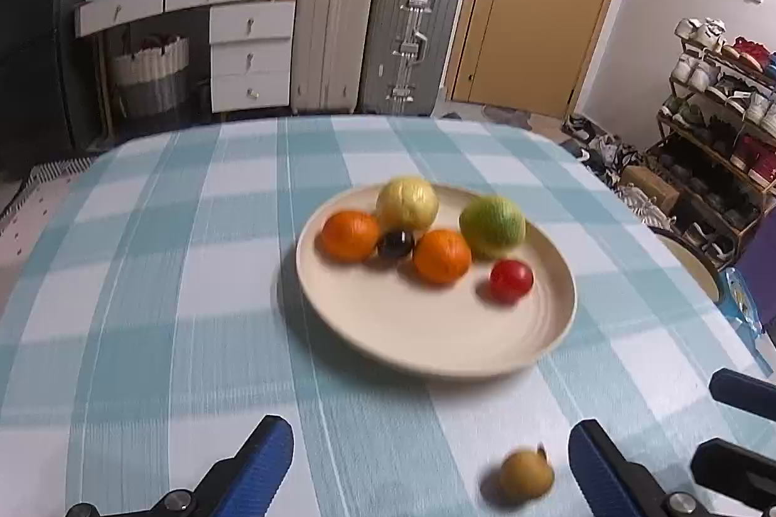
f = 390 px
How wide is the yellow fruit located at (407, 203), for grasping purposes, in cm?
around 5.0 centimetres
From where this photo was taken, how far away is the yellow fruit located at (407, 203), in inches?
around 11.5 inches
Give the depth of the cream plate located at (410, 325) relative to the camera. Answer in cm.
around 26.5 centimetres
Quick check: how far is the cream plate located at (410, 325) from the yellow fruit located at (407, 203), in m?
around 0.098 metres
